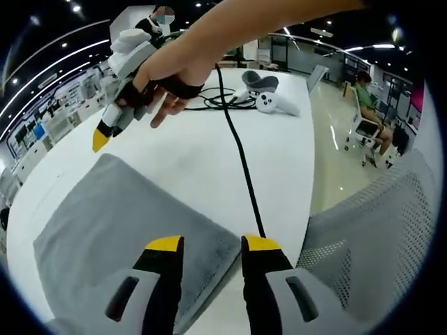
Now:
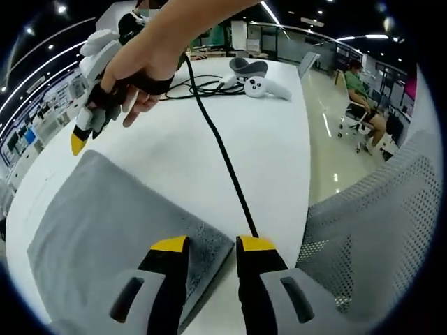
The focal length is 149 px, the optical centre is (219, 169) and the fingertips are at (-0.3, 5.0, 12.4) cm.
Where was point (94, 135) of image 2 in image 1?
[116, 133]
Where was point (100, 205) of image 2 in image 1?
[119, 206]
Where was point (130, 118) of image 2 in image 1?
[157, 120]
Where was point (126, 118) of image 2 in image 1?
[154, 119]
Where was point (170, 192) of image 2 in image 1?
[187, 198]
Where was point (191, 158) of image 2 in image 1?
[208, 167]
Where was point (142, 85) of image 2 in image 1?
[173, 88]
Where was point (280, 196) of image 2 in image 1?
[286, 205]
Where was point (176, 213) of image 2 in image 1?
[194, 216]
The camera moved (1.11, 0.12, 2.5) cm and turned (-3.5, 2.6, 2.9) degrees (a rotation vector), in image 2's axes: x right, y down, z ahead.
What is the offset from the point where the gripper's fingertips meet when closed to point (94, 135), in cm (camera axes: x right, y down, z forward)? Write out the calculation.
In image 1: (116, 133)
Lens distortion: too large to triangulate
Depth ≈ 17.5 cm
Right of the camera ≈ -20.6 cm
Down from the camera ≈ -5.7 cm
Offset = (right, down, depth) − fingertips = (-20.6, -5.7, 17.5) − (-0.3, 5.0, 12.4) = (-20.3, -10.7, 5.1) cm
Would closing now pinch that exact spot? no
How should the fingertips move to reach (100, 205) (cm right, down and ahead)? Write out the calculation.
In image 1: (119, 206)
Lens distortion: too large to triangulate
Depth ≈ 16.7 cm
Right of the camera ≈ -18.0 cm
Down from the camera ≈ 5.5 cm
Offset = (right, down, depth) − fingertips = (-18.0, 5.5, 16.7) − (-0.3, 5.0, 12.4) = (-17.7, 0.5, 4.3) cm
Would closing now pinch that exact spot? no
